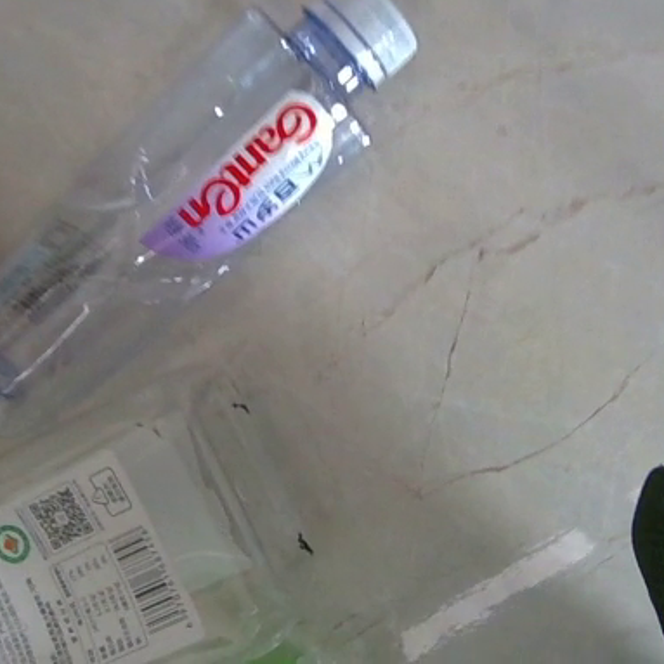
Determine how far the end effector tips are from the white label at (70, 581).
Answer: approx 144 mm
